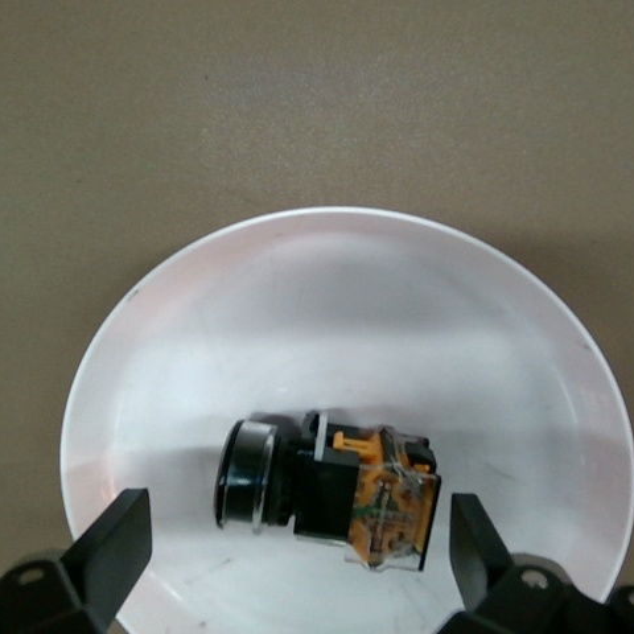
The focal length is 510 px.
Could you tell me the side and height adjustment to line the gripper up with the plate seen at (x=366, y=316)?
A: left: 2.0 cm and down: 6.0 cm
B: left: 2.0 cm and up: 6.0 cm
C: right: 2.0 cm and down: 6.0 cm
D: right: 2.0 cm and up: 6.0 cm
D
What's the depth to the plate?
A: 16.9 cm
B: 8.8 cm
A
